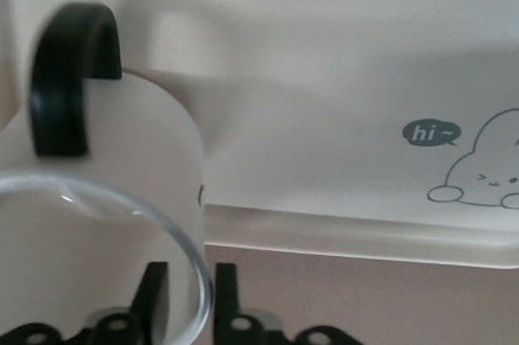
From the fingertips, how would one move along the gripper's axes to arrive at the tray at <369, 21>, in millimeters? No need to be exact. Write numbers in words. right seventy millimetres, up one hundred four millimetres, forward twenty-eight millimetres
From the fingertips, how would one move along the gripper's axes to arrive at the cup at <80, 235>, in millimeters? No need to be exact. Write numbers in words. left fifty-two millimetres, up twelve millimetres, forward forty-three millimetres
